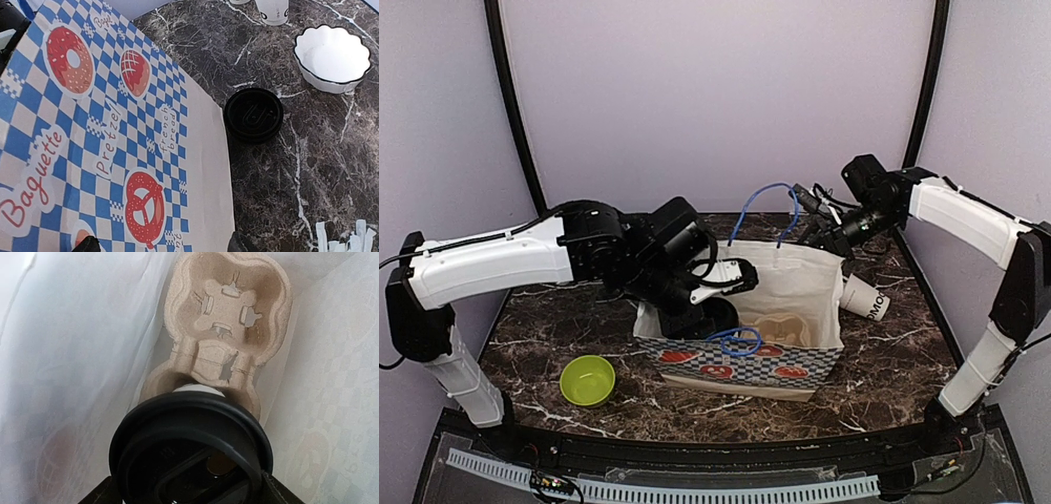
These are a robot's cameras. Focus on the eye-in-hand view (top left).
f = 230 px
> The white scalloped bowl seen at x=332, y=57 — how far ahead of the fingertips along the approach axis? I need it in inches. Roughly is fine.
I'd say 11 in.
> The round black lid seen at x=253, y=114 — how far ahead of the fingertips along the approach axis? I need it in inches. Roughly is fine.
I'd say 10 in.
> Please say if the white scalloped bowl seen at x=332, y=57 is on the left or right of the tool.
Right, I think.
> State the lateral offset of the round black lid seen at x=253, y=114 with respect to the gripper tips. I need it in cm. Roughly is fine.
For the round black lid seen at x=253, y=114: 13 cm right.
